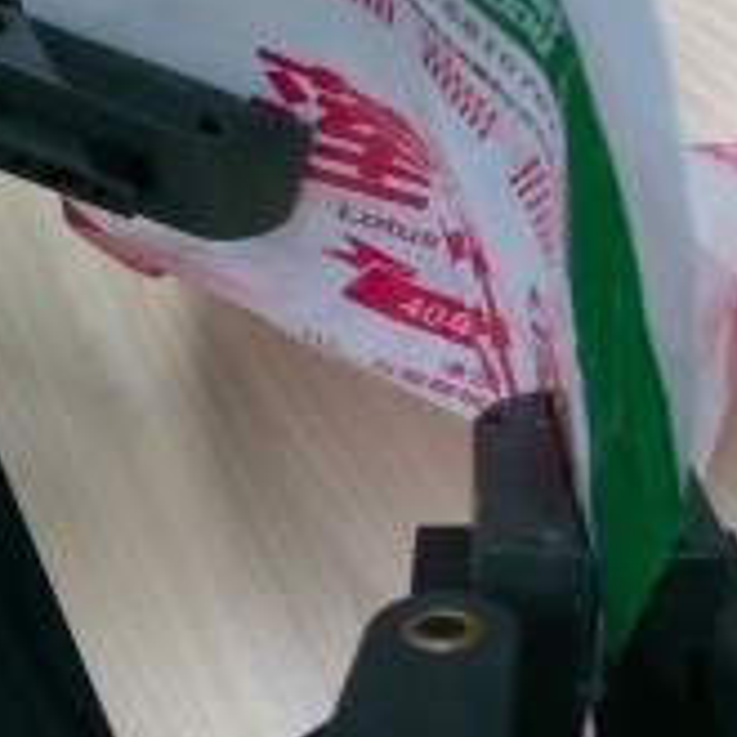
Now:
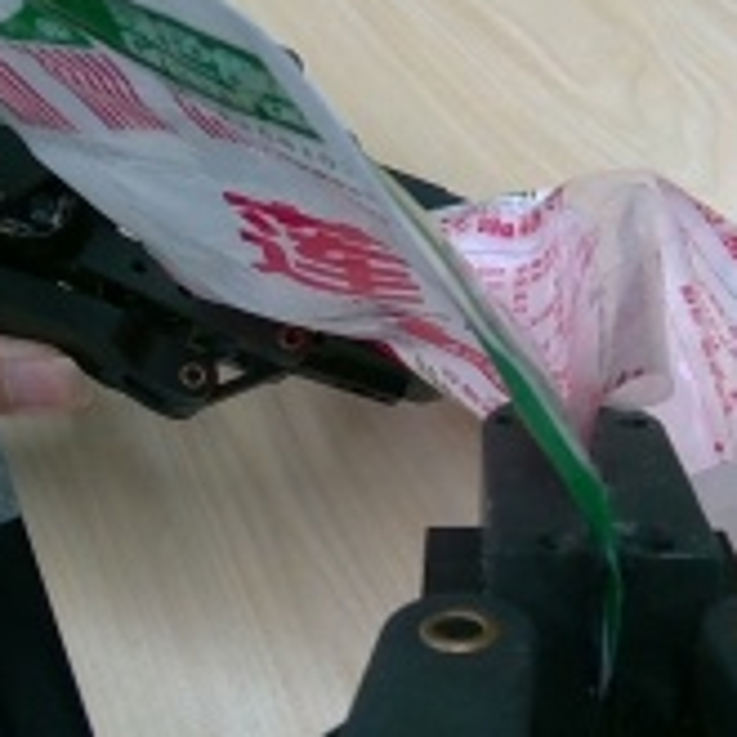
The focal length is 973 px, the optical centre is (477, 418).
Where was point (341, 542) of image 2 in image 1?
[345, 447]
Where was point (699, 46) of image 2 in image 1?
out of view
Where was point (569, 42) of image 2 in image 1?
out of view
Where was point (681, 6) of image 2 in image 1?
out of view
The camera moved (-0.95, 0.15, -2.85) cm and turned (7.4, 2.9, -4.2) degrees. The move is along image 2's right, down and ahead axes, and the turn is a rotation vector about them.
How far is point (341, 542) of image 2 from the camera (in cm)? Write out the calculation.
In image 1: (345, 447)
Lens distortion: small
Without the rotation = (345, 447) rotated by (-7.4, -2.9, 4.2) degrees = (286, 563)
Shift in x = 286 - 341 = -55 px
Pixels from centre = 286 - 477 = -191 px
Depth = (focal length × move right - pixels from centre × move ahead) / shift = (973 × (-0.95) - (-191) × (-2.85)) / (-55) = (-924.35 - 544.35) / (-55) = -1468.7 / (-55) = 26.7 cm
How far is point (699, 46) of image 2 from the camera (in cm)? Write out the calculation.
In image 1: out of view, so can't triangulate
Estimated depth ≈ 33.1 cm
